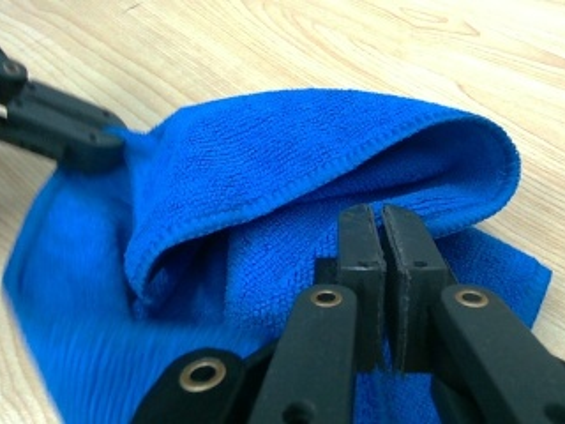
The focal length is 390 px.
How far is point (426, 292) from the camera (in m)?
0.074
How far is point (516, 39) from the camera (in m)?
0.237
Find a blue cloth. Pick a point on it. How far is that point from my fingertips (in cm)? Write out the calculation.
Where the fingertips would meet: at (372, 234), depth: about 11.2 cm
Blue cloth: at (228, 202), depth: about 11.9 cm
Ahead = object depth - fingertip depth = 11.9 - 11.2 = 0.7 cm
Right of the fingertips: about -4.4 cm
Down from the fingertips: about -0.9 cm
Straight-line distance = sqrt(ahead^2 + right^2 + down^2) = sqrt(0.7^2 + (-4.4)^2 + (-0.9)^2) = 4.5 cm
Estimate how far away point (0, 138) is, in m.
0.149
